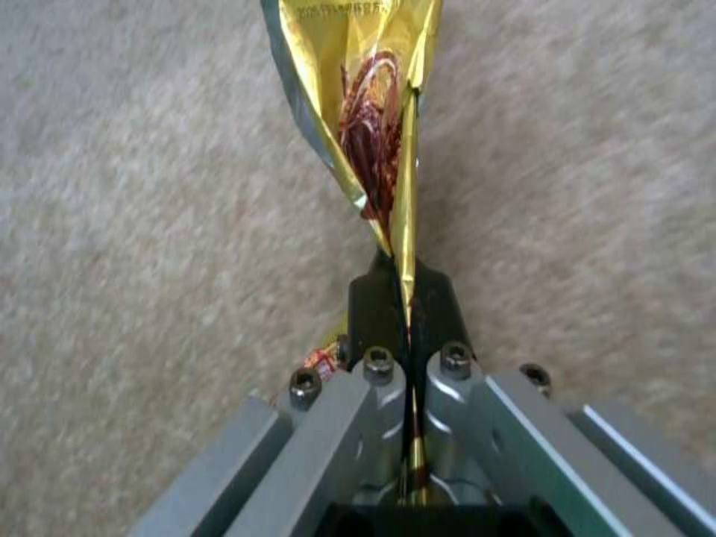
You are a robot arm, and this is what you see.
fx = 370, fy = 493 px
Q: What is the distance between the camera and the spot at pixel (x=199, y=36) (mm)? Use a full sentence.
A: Measured from the camera, the spot at pixel (x=199, y=36) is 197 millimeters away.
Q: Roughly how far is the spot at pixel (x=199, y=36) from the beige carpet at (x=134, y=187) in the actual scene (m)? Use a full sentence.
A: The real-world distance between the spot at pixel (x=199, y=36) and the beige carpet at (x=134, y=187) is approximately 0.073 meters.
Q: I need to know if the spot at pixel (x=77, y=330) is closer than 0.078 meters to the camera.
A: No
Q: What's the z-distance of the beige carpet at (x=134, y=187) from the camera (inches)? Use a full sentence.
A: From the viewpoint of this photo, the beige carpet at (x=134, y=187) is 6.8 inches away.
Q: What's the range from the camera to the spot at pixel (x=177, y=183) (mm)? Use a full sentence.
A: Measured from the camera, the spot at pixel (x=177, y=183) is 168 millimeters away.
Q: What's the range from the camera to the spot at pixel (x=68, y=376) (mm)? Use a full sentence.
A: From where the picture was taken, the spot at pixel (x=68, y=376) is about 146 millimeters away.
